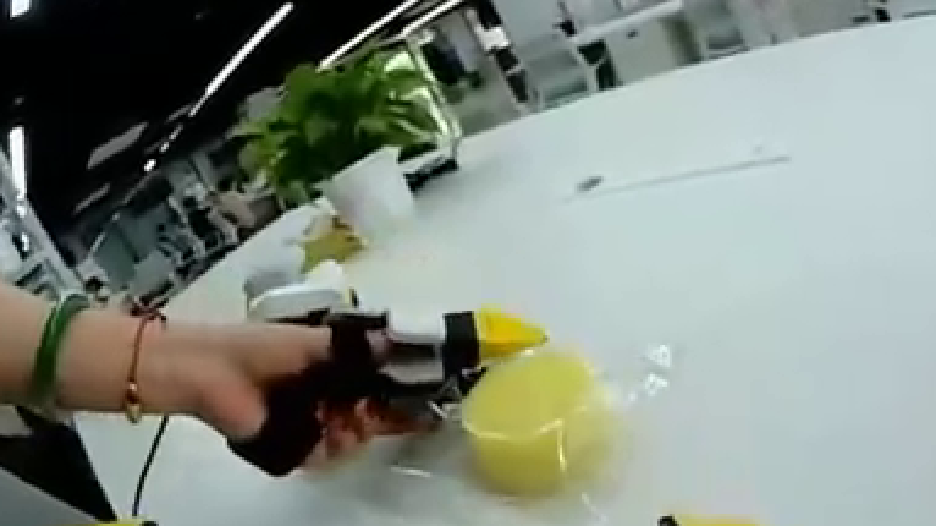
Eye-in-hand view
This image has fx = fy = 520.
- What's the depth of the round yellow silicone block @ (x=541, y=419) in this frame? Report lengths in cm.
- ~23.6 cm
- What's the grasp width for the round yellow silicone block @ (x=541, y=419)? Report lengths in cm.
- ~7.3 cm
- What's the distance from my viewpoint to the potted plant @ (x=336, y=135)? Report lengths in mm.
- ~828 mm
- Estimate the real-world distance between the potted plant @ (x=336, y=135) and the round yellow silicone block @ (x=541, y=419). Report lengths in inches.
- ~27.7 in
